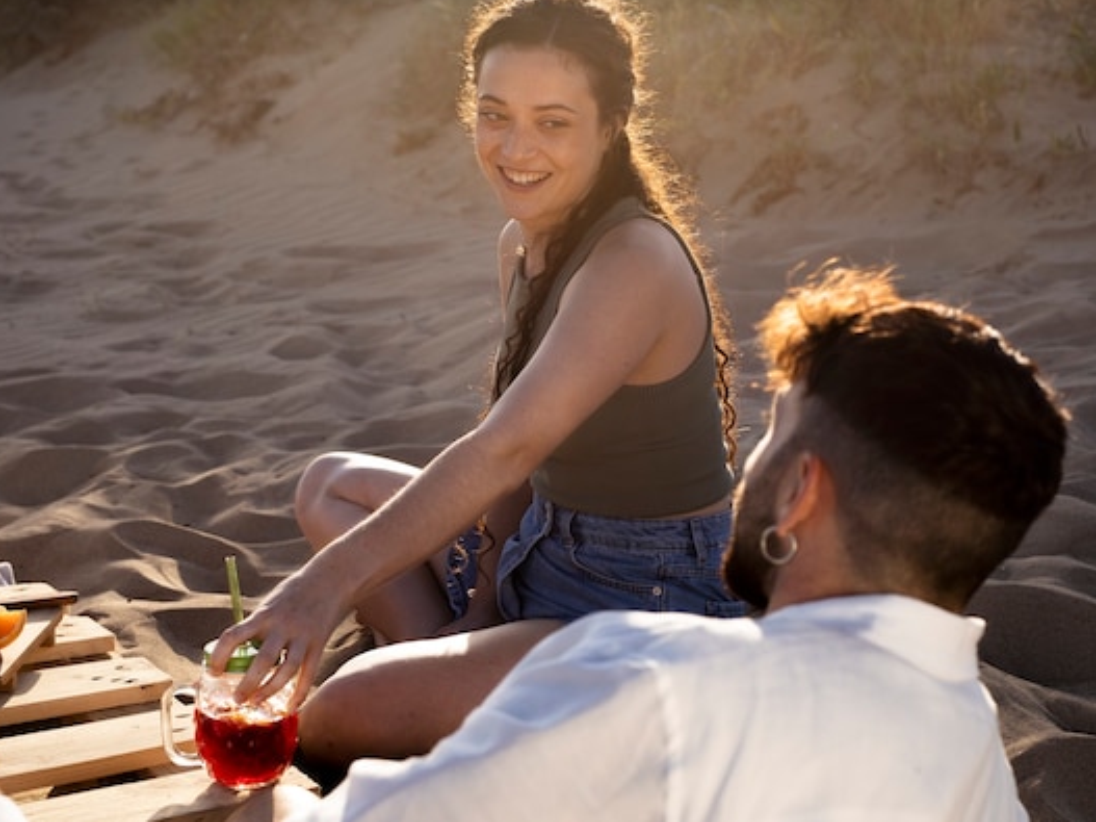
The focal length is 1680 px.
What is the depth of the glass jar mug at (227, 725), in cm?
245.7
